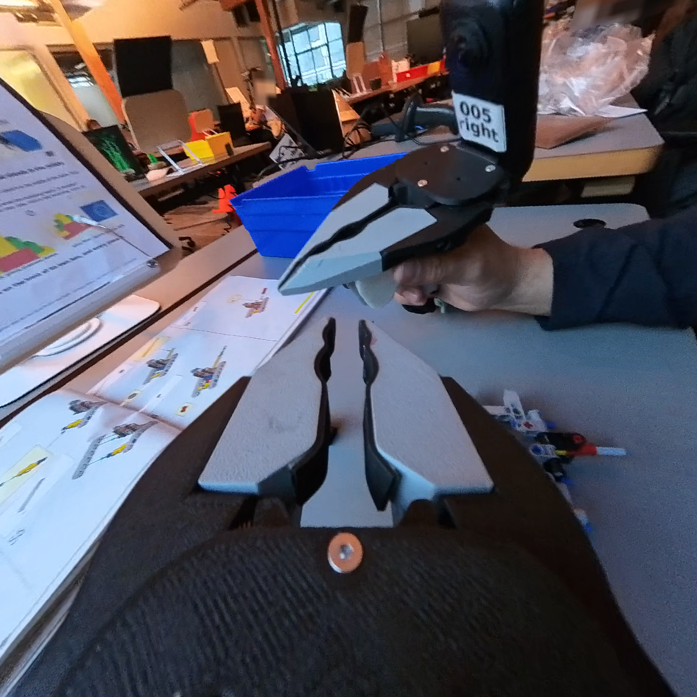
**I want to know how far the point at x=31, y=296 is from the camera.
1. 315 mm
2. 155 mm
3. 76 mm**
1.

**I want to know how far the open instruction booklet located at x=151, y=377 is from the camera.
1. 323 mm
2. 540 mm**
1.

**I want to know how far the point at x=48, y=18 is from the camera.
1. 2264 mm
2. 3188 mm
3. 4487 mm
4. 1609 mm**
3.

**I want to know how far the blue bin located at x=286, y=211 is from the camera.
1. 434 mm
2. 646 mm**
1.

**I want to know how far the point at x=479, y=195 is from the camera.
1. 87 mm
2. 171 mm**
2.

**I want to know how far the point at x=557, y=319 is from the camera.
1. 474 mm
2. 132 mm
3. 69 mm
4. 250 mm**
4.

